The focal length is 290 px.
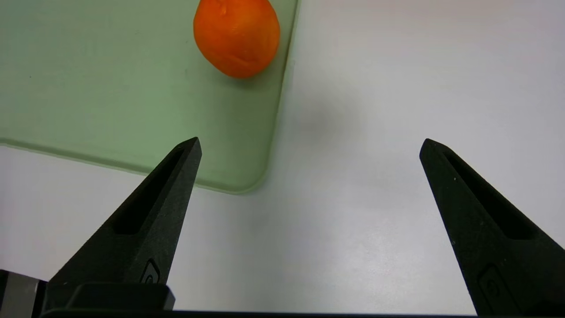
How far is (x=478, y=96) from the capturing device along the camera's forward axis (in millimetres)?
267

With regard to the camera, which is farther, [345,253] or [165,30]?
[165,30]

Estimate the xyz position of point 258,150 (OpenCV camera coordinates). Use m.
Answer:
(-0.027, -0.010, 0.290)

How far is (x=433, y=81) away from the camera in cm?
27.2

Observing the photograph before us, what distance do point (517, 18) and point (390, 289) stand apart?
0.280 metres

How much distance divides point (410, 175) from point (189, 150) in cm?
22.7

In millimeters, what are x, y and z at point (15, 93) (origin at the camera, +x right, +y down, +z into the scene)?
(-308, -77, 325)

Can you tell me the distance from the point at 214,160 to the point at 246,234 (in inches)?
3.25

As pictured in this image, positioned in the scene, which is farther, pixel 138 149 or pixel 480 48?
pixel 138 149

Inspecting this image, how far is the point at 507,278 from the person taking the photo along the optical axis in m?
0.068

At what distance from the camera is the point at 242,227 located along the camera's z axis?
291mm

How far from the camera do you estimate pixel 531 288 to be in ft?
0.200

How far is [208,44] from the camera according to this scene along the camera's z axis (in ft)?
0.758

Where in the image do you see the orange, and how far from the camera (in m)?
(237, 37), 0.225 m

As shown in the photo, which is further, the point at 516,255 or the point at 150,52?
the point at 150,52

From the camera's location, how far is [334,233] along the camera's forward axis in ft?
0.916

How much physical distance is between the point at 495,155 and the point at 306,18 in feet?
0.735

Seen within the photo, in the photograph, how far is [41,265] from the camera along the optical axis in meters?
0.318
